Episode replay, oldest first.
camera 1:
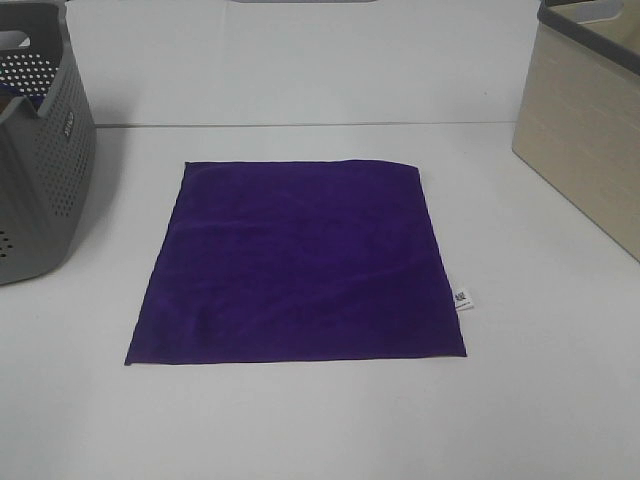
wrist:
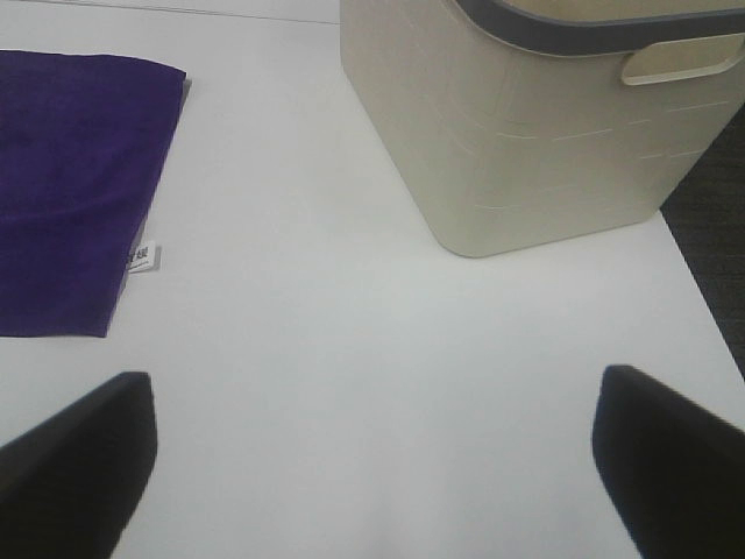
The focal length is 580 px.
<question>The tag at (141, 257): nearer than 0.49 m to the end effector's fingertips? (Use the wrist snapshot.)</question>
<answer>yes</answer>
